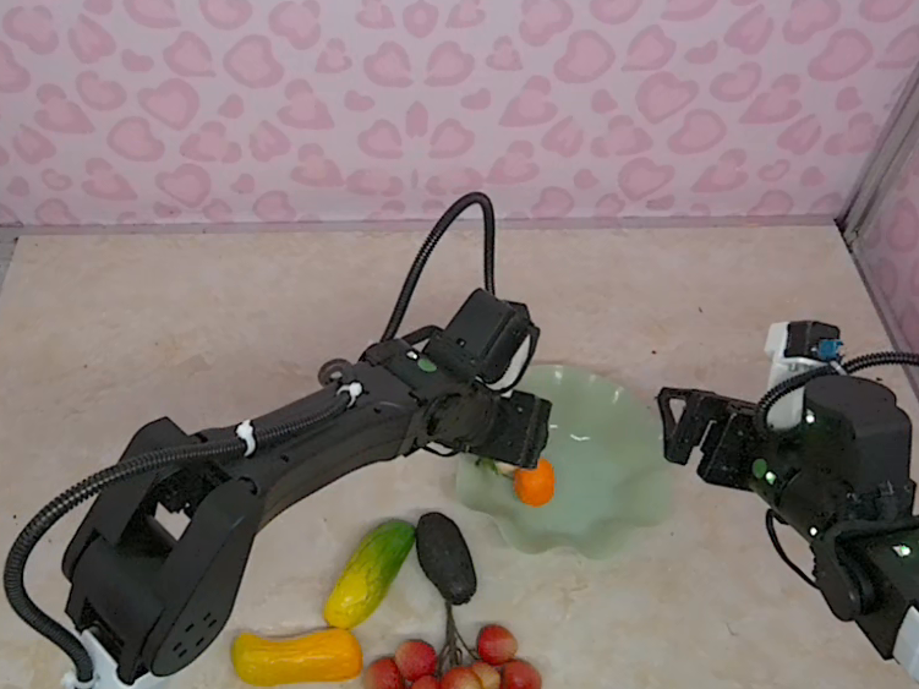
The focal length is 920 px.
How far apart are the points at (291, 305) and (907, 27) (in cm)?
79.1
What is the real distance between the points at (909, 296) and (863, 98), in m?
0.261
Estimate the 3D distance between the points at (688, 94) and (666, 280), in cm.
23.5
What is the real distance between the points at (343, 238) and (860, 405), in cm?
73.0
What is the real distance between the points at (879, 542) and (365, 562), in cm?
45.8
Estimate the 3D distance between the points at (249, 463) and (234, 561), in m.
0.058
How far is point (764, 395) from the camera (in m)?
0.693
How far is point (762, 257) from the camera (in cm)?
121.2
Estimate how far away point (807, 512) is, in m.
0.653
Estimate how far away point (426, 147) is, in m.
1.177
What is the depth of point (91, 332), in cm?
112.7
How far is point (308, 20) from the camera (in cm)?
104.2
